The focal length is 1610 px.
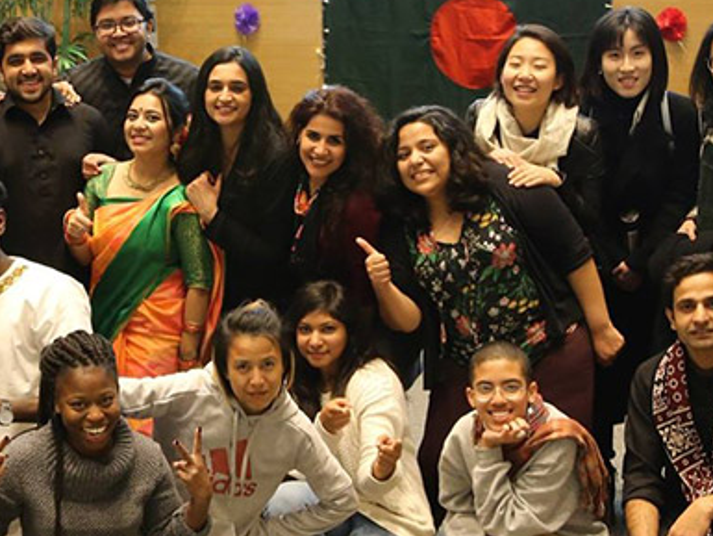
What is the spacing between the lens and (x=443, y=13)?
22.4 feet

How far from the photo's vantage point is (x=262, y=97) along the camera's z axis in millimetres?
4194

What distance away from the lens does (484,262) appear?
163 inches

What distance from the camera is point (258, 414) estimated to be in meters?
3.89

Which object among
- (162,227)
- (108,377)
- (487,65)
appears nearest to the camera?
(108,377)

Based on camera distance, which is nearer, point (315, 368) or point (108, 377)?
point (108, 377)

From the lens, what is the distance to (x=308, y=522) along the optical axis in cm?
406

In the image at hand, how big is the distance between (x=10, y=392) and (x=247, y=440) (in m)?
0.59

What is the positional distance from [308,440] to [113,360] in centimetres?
61

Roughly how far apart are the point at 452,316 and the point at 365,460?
1.44 feet

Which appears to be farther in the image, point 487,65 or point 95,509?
point 487,65

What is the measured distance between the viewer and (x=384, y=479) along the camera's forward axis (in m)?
4.13

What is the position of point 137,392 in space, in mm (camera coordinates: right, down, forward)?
(-531, 302, 3873)

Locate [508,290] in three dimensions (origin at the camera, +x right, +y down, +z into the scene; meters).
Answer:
(0.39, 0.06, 4.17)

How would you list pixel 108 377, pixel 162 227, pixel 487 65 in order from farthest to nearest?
pixel 487 65 → pixel 162 227 → pixel 108 377

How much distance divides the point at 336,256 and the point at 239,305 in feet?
0.98

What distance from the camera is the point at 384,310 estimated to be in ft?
13.8

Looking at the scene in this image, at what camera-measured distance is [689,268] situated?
3864 millimetres

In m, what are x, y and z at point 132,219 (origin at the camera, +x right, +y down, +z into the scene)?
(-0.58, -0.12, 4.13)

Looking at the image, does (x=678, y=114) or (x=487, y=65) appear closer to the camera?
(x=678, y=114)

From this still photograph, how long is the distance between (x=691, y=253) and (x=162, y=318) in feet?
4.64

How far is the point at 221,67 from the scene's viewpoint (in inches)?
162

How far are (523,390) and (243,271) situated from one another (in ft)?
2.80
